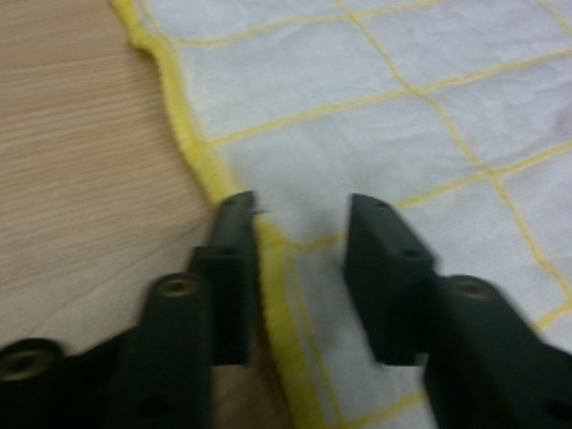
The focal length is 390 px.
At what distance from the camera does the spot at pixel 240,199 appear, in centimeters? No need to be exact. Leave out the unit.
10
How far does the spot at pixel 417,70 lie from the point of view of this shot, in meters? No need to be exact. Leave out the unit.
0.16
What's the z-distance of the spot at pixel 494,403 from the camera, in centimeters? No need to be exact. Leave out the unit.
5
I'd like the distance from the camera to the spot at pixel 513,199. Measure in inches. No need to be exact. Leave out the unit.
5
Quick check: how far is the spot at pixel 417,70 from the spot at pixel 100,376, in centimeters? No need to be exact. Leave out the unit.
15
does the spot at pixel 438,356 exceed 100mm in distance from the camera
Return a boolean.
False
